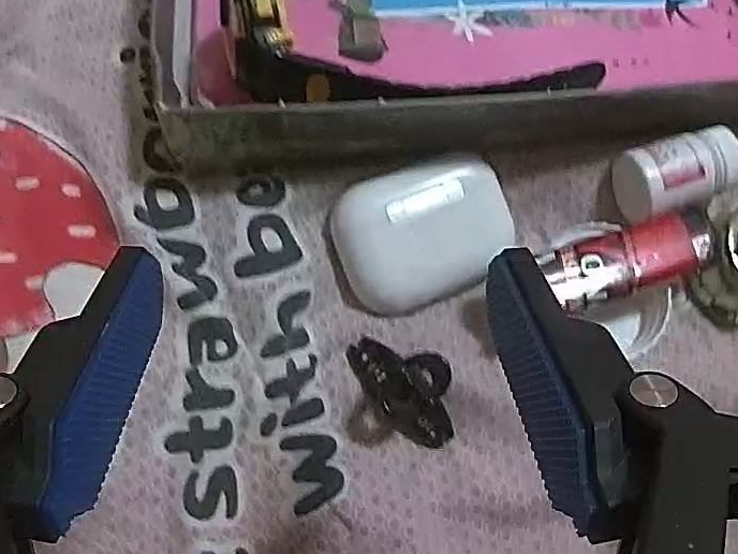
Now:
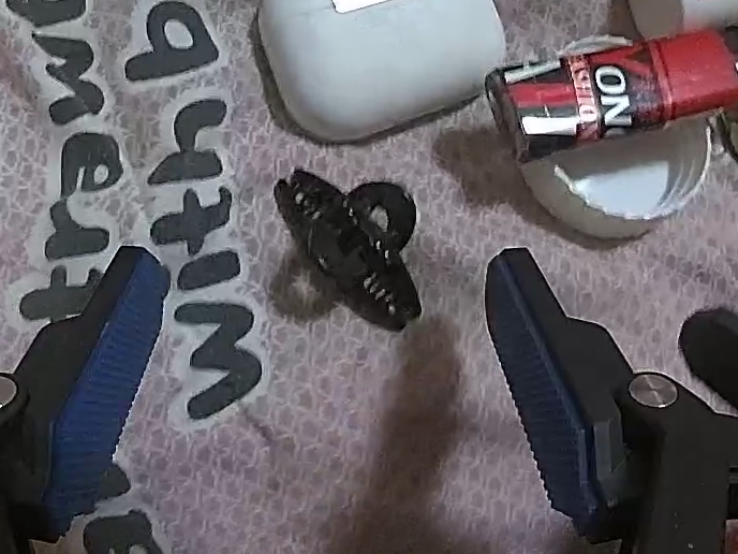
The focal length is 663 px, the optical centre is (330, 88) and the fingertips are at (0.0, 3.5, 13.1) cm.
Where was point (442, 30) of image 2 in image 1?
[467, 231]
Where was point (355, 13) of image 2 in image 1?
[404, 223]
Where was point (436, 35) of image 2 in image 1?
[463, 236]
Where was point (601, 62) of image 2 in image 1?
[585, 251]
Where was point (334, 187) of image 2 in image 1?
[390, 350]
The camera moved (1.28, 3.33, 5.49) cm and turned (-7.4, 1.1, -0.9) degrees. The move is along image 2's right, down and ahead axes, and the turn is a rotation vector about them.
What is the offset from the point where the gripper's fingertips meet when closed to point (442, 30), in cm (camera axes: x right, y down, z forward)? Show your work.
In image 1: (467, 231)
Lens distortion: small
With the camera's turn undone = (467, 231) rotated by (7.4, -1.1, 0.9) degrees = (450, 145)
Parallax in y = 145 - 30 = 115 px
Pixels from centre = 145 - 88 = 57 px
Depth = (focal length * move down - pixels from centre * move ahead) / parallax = (663 * 3.33 - 57 * 5.49) / 115 = (2207.79 - 312.93) / 115 = 1894.86 / 115 = 16.5 cm
Right of the camera = (x - centre x) * depth / focal length = (442 - 330) * 16.5 / 663 = 2.8 cm
Down from the camera = (y - centre y) * depth / focal length = (30 - 88) * 16.5 / 663 = -1.4 cm
Offset = (right, down, depth) - fingertips = (2.8, -1.4, 16.5) - (0.0, 3.5, 13.1) = (2.8, -4.9, 3.4) cm
Would the fingertips close on that exact spot? no
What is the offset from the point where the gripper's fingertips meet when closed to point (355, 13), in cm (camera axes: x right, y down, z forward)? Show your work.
In image 1: (404, 223)
Lens distortion: small
With the camera's turn undone = (404, 223) rotated by (7.4, -1.1, 0.9) degrees = (389, 136)
Parallax in y = 136 - 13 = 123 px
Pixels from centre = 136 - 88 = 48 px
Depth = (focal length * move down - pixels from centre * move ahead) / parallax = (663 * 3.33 - 48 * 5.49) / 123 = (2207.79 - 263.52) / 123 = 1944.27 / 123 = 15.8 cm
Right of the camera = (x - centre x) * depth / focal length = (355 - 330) * 15.8 / 663 = 0.6 cm
Down from the camera = (y - centre y) * depth / focal length = (13 - 88) * 15.8 / 663 = -1.8 cm
Offset = (right, down, depth) - fingertips = (0.6, -1.8, 15.8) - (0.0, 3.5, 13.1) = (0.6, -5.3, 2.7) cm
Would the fingertips close on that exact spot? no
